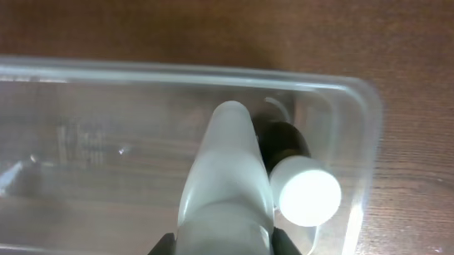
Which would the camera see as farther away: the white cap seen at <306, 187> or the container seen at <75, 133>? container
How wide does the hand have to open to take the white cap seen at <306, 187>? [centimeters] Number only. 3.5
